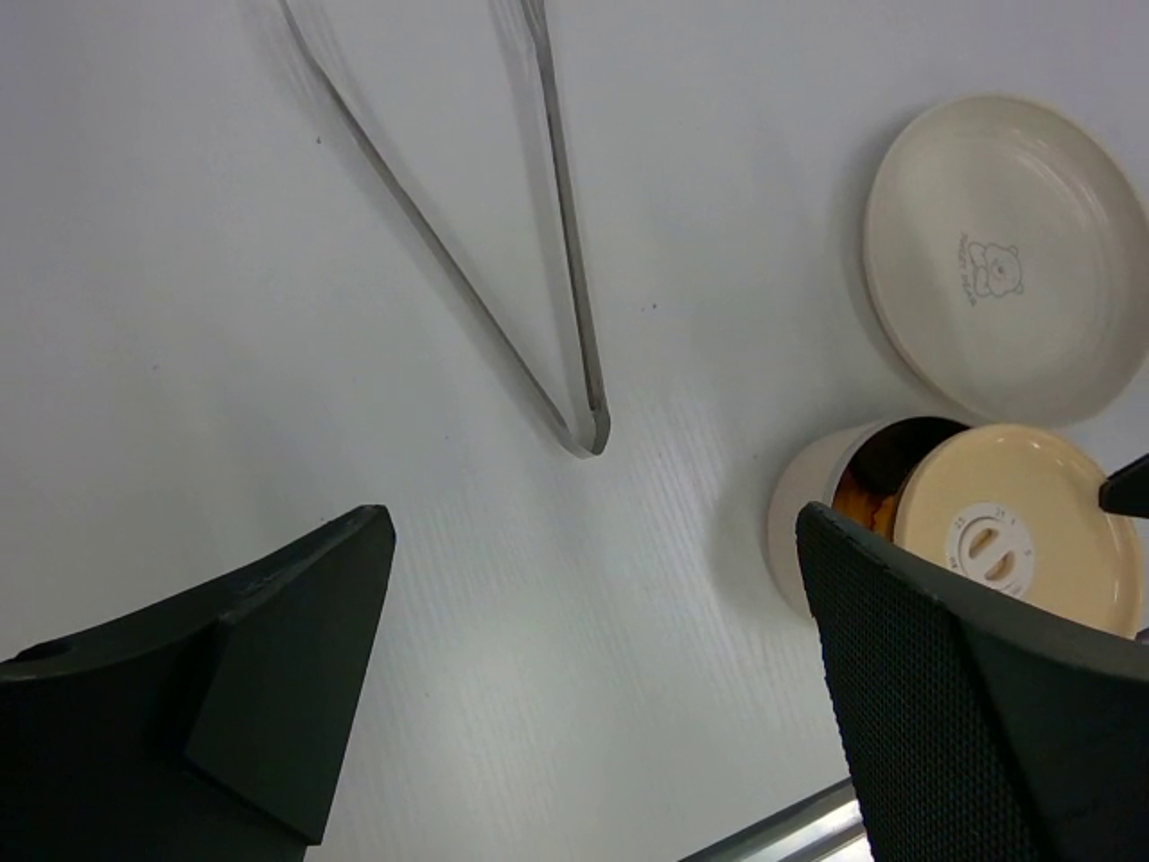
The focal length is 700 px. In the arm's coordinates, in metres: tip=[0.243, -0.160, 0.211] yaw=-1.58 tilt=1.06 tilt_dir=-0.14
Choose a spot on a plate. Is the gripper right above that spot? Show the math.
Plate: pixel (1006, 254)
Going straight down, the gripper lands at: (500, 540)
Gap right in the picture ≈ 0.300 m
Gap up in the picture ≈ 0.173 m
Picture right, in the arm's axes = (cos(yaw), sin(yaw)) = (cos(-1.58), sin(-1.58)) = (-0.009, -1.000)
Picture up, in the arm's axes = (-sin(yaw), cos(yaw)) = (1.000, -0.009)
Move = gap right × picture right + gap up × picture up = 0.300 × (-0.009, -1.000) + 0.173 × (1.000, -0.009) = (0.170, -0.302) m
Target = tip + move = (0.243, -0.160) + (0.170, -0.302) = (0.413, -0.462) m
Distance to move = √(0.170² + (-0.302)²) = 0.347 m
Lined up (within 0.02 m)? 0.347 ≥ 0.02, so no
